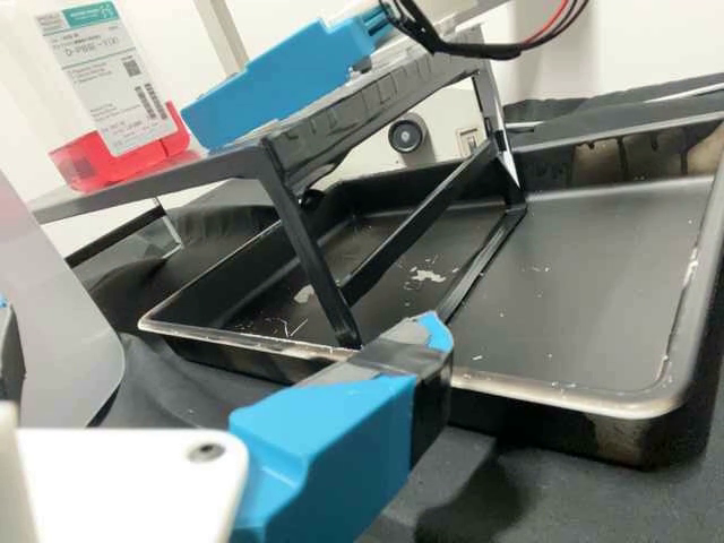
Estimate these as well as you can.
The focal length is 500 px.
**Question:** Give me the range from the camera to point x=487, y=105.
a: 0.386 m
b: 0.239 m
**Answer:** a

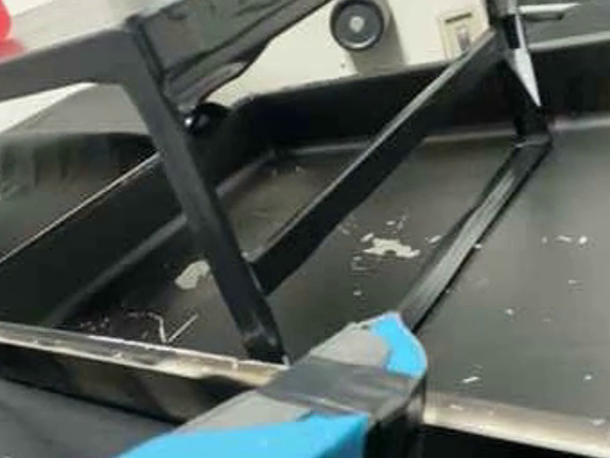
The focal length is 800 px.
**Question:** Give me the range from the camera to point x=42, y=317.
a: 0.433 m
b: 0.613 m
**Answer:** a

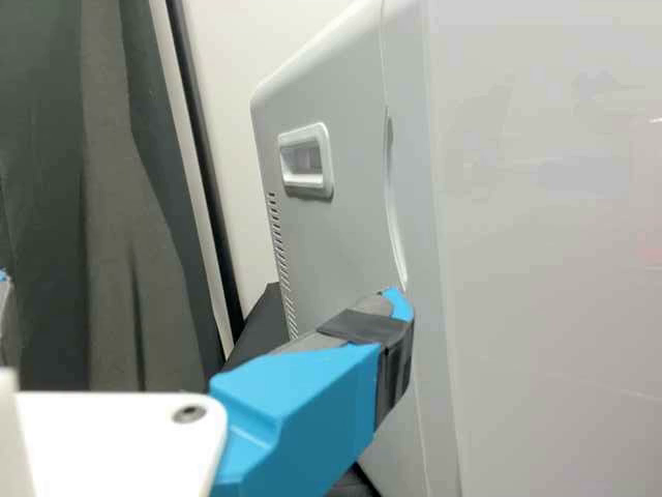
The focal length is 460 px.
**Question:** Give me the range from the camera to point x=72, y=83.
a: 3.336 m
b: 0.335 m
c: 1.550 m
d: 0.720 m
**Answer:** d

